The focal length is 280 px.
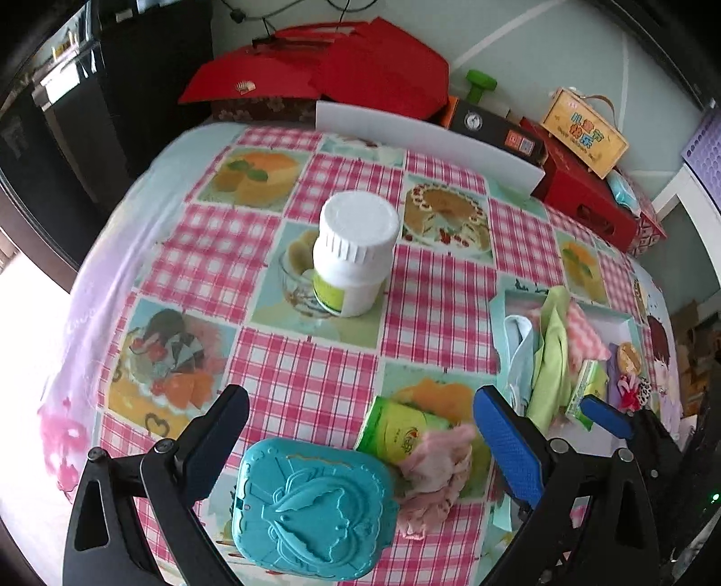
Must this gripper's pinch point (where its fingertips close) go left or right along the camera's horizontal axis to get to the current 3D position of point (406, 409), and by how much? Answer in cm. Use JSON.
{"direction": "right", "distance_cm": 3.5}

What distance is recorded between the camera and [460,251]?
0.288 m

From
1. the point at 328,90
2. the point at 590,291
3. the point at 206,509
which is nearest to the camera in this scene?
the point at 206,509

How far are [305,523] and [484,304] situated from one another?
0.250 metres

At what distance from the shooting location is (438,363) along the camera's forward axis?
9.23 inches

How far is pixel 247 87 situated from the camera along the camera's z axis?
34.3 centimetres

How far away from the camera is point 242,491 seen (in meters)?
0.108

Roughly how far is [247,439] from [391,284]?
7.45 inches

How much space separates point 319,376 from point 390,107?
39.3cm

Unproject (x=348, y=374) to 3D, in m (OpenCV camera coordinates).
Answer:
(-0.009, 0.053, 0.221)

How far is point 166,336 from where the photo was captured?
203 millimetres

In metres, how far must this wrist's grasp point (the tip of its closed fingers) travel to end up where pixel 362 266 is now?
0.074

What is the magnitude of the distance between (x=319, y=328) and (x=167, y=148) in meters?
0.392

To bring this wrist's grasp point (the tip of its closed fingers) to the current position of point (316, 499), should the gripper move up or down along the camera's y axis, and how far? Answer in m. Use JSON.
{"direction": "down", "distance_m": 0.056}

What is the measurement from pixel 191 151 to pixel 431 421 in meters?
0.451

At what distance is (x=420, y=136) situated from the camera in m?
0.365

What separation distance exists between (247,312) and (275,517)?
0.565ft

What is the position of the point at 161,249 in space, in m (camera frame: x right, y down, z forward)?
(-0.210, -0.064, 0.234)

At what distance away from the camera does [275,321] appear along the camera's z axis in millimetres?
232

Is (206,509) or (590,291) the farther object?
(590,291)

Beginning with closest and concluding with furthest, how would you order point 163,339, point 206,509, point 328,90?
point 206,509
point 163,339
point 328,90

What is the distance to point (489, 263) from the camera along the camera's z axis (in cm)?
28.8

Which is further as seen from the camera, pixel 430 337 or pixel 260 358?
pixel 430 337

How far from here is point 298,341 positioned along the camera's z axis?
0.227m

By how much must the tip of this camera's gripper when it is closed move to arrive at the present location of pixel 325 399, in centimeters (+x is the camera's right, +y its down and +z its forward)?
(-2.7, 3.6, 8.0)

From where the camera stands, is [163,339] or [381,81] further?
[381,81]

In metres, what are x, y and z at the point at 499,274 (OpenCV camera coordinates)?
(0.159, -0.040, 0.284)
